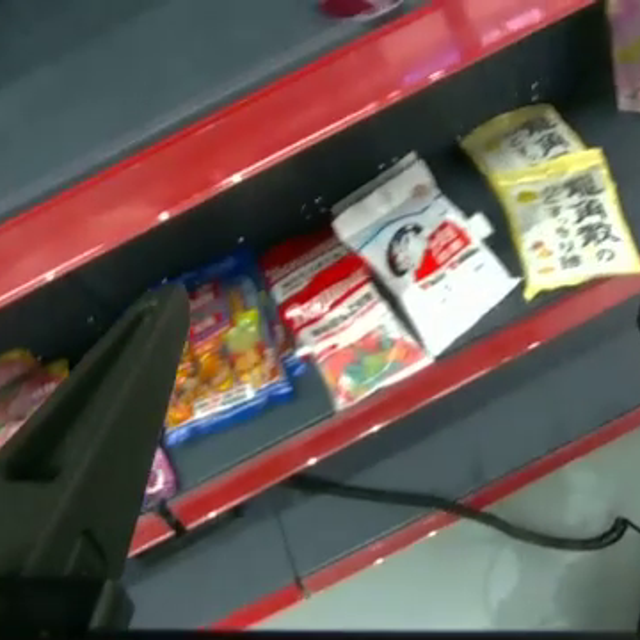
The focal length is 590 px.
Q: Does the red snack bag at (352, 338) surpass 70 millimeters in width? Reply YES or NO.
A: YES
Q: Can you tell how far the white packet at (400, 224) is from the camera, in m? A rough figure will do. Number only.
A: 0.73
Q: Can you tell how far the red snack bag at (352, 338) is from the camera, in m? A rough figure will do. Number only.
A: 0.69
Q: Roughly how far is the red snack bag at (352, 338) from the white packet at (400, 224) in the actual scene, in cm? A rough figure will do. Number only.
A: 16
